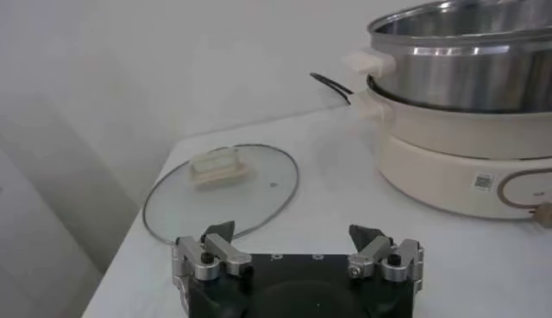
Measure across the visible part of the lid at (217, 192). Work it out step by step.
Physical size ~ 27.7 cm
Edges: (146, 199), (298, 185)
Size in the image = sqrt((298 - 146)**2 + (199 - 185)**2) = 153 px
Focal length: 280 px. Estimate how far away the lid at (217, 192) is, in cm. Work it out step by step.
Distance = focal length * physical size / size in the image = 280 * 27.7 / 153 = 50.7 cm
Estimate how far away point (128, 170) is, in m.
0.761
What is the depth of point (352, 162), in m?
0.498
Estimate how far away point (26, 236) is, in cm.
57.6
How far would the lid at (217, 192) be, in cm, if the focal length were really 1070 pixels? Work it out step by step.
Distance = focal length * physical size / size in the image = 1070 * 27.7 / 153 = 193.7 cm
